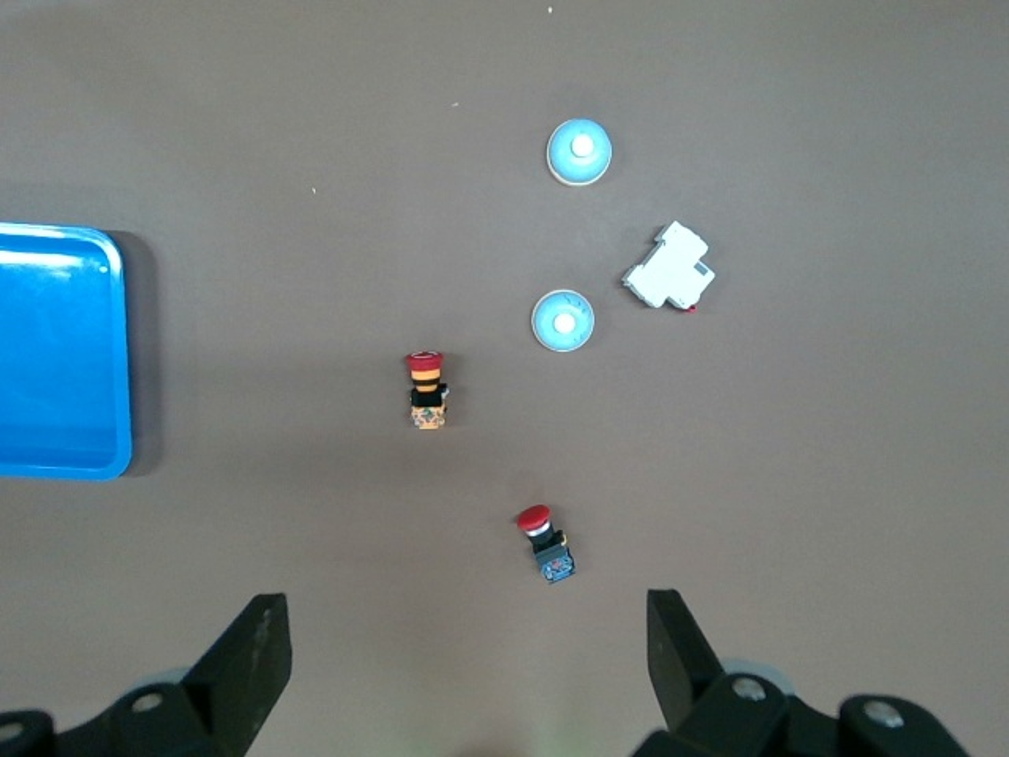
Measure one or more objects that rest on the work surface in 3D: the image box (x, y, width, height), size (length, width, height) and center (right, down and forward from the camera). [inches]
1. blue round lid: [547, 118, 65, 68]; [2.3, 2.3, 1.3]; [2.9, -8.7, 23.5] in
2. blue round lid: [531, 290, 63, 62]; [2.3, 2.2, 1.4]; [2.3, -2.3, 24.5] in
3. toy figurine: [517, 505, 58, 79]; [3.2, 1.5, 1.3]; [1.8, 6.9, 26.0] in

